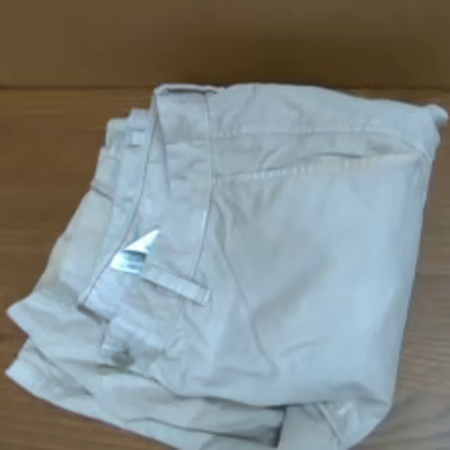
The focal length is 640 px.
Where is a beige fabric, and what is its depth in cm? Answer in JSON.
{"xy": [222, 349], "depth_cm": 44.8}
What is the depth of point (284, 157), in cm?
46.5
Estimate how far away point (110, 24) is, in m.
0.540
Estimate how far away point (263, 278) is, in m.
0.451
